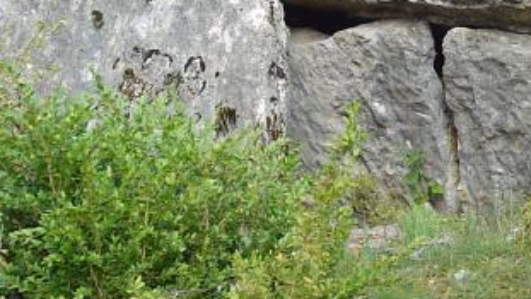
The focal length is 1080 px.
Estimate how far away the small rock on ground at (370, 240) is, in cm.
595.5
